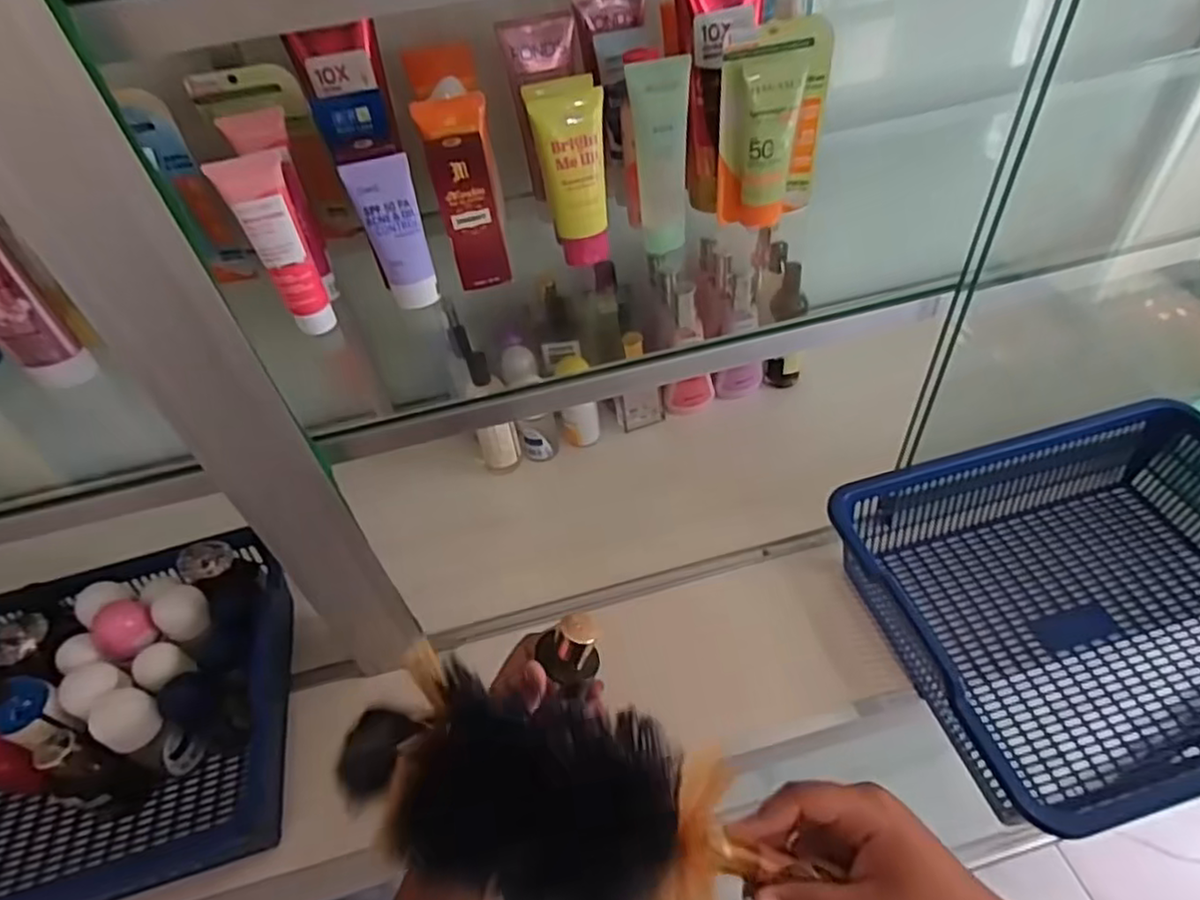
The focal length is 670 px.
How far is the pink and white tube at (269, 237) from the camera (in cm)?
46.9
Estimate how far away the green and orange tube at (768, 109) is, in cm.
50.5
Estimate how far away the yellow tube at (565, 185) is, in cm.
50.8
